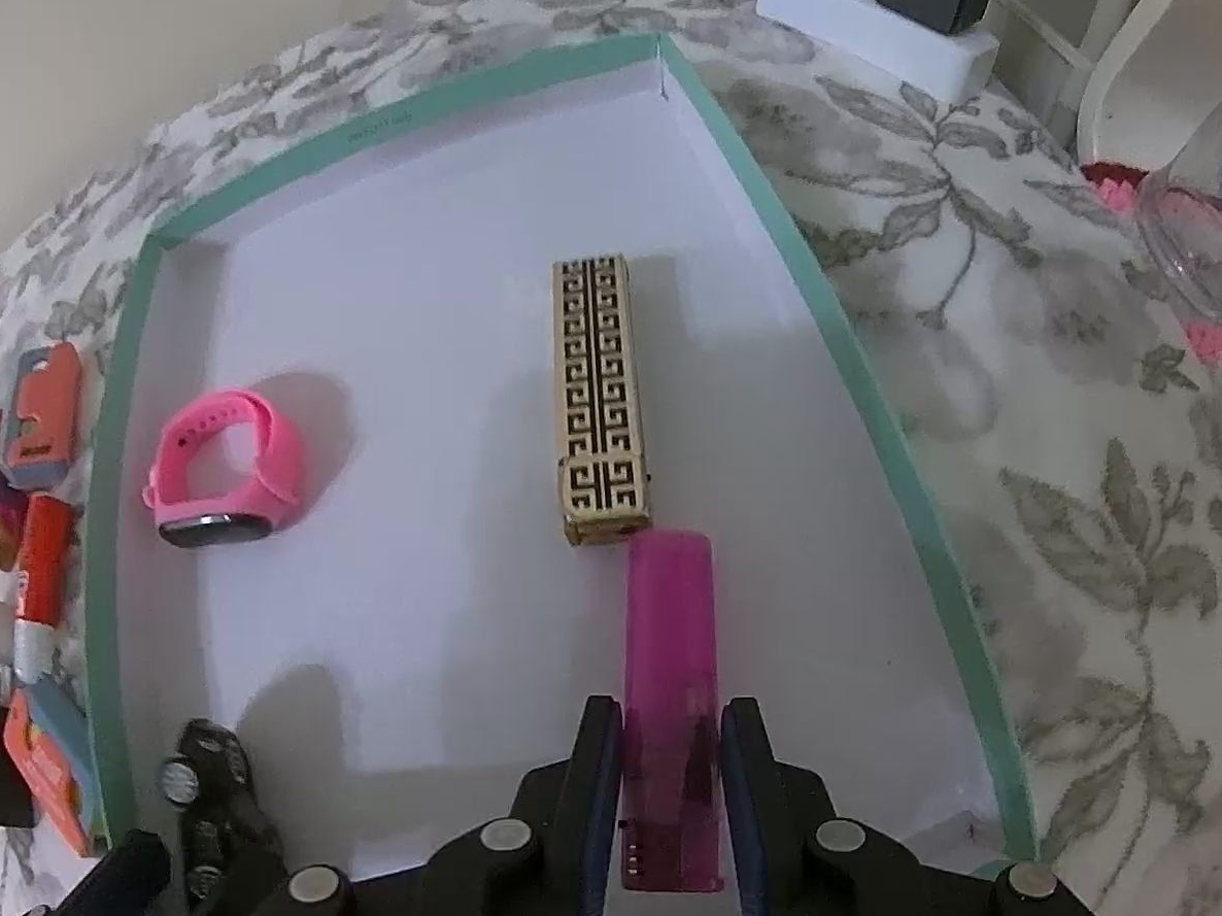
### In terms of the image's left and right, which way does the car go to reach the magenta lighter?
right

### On the image's horizontal axis, does the gold patterned box at column 598, row 406 fall left or right of the car?
right

### Can you confirm whether the gold patterned box at column 598, row 406 is wider than 30 mm? Yes or no?
no

### Relative to the car, is the gold patterned box at column 598, row 406 up or down in the image?
up

### is the magenta lighter down or up from the gold patterned box at column 598, row 406 in the frame
down

### To get the tray at column 414, row 648 onto the gold patterned box at column 598, row 406, is the required image direction down or up?
up

### If the tray at column 414, row 648 were picked up and set down at the car, which way would it have moved across the image: left or right?
left

